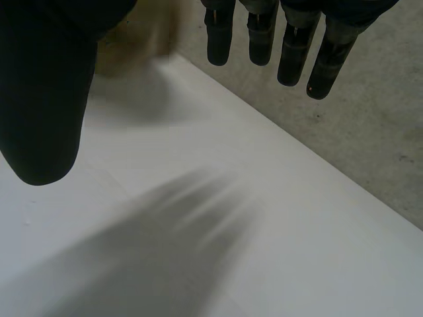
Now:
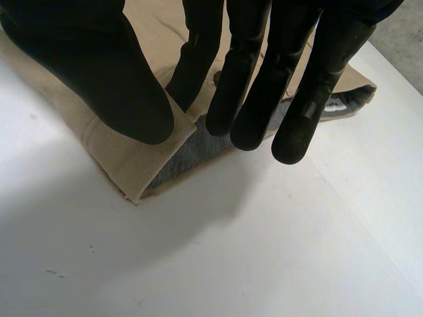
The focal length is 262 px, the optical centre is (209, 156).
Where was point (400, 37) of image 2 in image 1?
[302, 121]
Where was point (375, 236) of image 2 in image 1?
out of view
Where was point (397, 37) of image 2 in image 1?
[299, 121]
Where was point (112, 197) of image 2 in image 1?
out of view
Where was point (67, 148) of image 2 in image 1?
out of view
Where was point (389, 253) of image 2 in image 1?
out of view
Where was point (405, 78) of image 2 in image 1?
[316, 154]
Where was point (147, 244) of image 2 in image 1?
out of view
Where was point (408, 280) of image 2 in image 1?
out of view
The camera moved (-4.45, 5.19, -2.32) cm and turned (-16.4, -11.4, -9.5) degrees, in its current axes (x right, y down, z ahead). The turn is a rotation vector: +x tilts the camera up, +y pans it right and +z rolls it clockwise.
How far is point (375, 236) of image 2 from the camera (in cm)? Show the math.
Match in image 1: out of view, so can't triangulate
Estimated depth: about 21.1 cm
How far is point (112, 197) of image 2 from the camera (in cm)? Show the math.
Match in image 1: out of view, so can't triangulate
Estimated depth: about 13.9 cm
